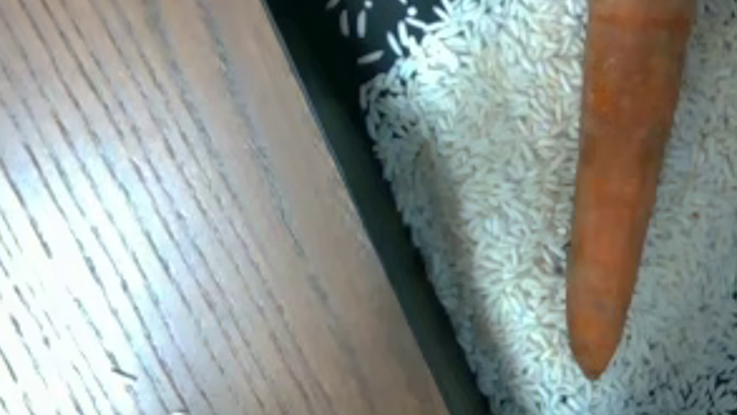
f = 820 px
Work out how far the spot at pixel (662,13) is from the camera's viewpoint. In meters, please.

0.195

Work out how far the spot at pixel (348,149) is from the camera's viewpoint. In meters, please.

0.223

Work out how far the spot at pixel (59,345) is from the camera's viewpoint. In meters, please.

0.234

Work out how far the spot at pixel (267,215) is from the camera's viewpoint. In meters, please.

0.229

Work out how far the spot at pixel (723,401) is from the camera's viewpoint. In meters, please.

0.236

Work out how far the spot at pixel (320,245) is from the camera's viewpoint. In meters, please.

0.231

